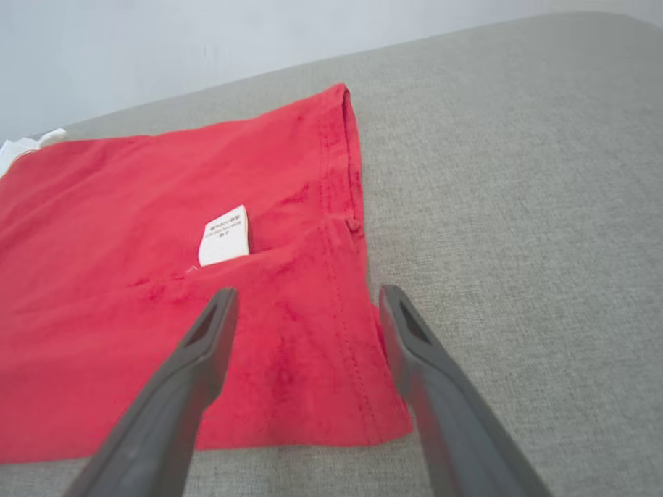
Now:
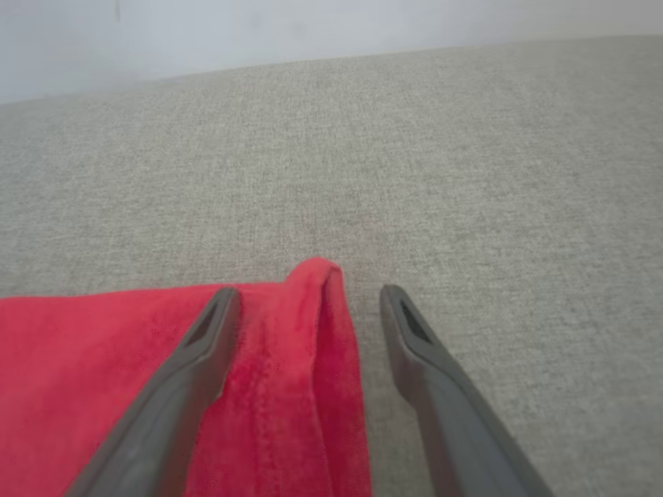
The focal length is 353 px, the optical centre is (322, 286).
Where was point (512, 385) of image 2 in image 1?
[414, 119]
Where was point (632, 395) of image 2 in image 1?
[461, 116]
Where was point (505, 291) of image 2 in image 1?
[416, 99]
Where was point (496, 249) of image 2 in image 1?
[415, 90]
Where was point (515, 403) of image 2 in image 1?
[414, 123]
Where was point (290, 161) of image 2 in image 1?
[326, 82]
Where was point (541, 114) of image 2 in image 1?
[450, 50]
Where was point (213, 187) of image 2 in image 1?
[292, 94]
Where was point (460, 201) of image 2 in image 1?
[403, 80]
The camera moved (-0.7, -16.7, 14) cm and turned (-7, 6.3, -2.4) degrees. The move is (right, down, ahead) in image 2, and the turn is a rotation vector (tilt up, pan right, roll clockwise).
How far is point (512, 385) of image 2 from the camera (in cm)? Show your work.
Same point in image 1: (414, 119)
Lens distortion: small
Without the rotation = (414, 119) rotated by (7, -6.3, 2.4) degrees = (386, 71)
Shift in y = 71 - 385 = -314 px
Pixels from centre = 71 - 286 = -215 px
Depth = (focal length × move down - pixels from centre × move ahead) / shift = (353 × (-16.7) - (-215) × 14) / (-314) = (-5895.1 - (-3010)) / (-314) = -2885.1 / (-314) = 9.2 cm
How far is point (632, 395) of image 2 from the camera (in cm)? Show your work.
Same point in image 1: (461, 116)
Lens distortion: too large to triangulate
Depth by eye ≈ 8.8 cm
